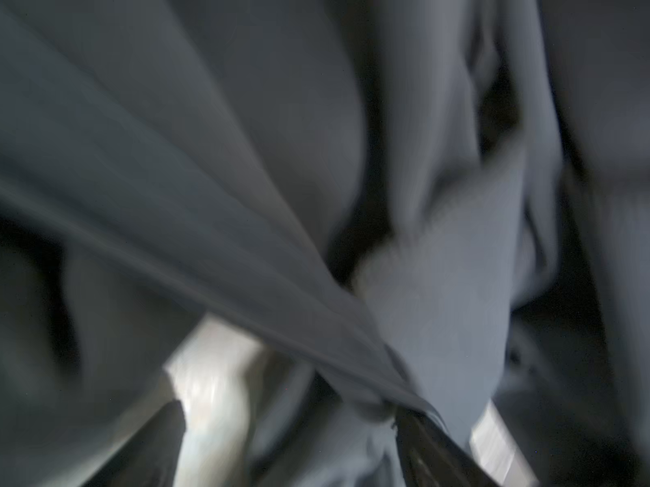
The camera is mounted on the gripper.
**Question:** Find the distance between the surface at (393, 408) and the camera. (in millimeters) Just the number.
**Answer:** 100

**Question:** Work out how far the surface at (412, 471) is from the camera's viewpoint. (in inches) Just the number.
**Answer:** 3.3

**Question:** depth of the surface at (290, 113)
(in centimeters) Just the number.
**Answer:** 8.2

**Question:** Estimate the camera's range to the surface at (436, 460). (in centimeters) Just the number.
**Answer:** 7.1

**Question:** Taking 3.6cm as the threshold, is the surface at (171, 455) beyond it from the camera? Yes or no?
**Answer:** yes

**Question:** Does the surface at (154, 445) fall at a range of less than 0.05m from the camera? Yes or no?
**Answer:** no

